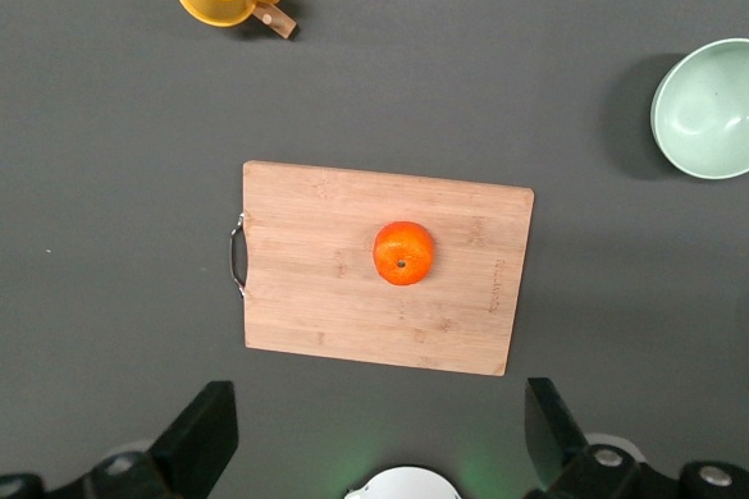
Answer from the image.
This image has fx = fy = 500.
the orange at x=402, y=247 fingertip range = 359mm
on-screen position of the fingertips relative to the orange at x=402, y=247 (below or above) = below
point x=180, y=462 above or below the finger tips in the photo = below
